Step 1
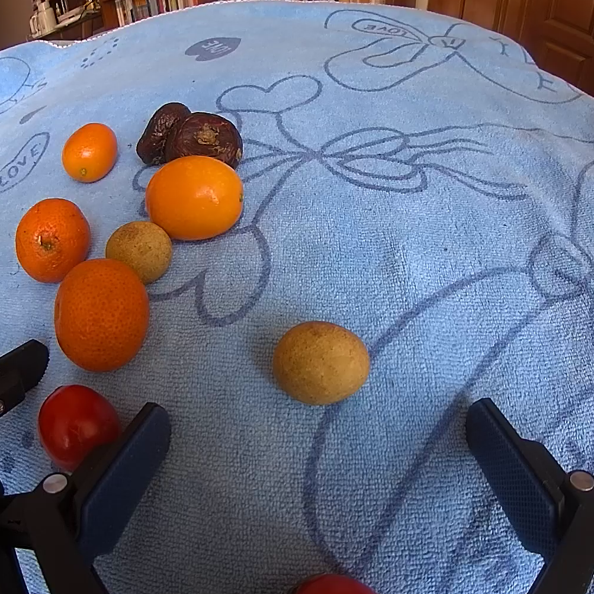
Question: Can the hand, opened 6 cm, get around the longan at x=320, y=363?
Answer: Yes.

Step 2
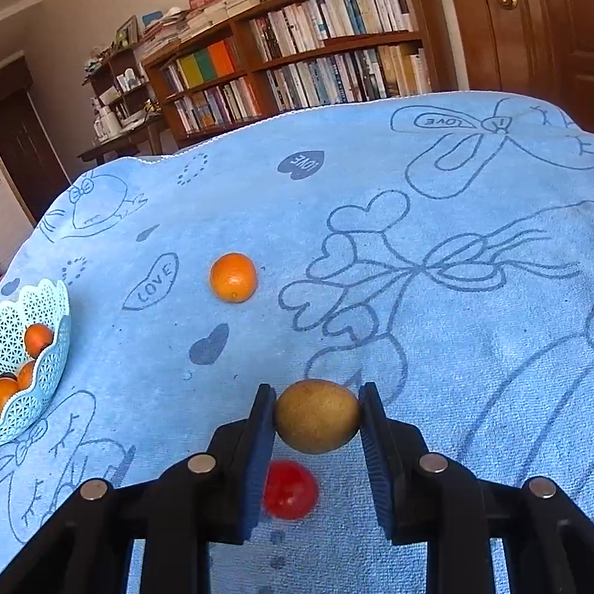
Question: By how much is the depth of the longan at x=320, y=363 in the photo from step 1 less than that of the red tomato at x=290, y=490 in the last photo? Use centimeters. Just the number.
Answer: 4.6

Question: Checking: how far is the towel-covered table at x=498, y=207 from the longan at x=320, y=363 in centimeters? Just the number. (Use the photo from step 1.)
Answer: 12.8

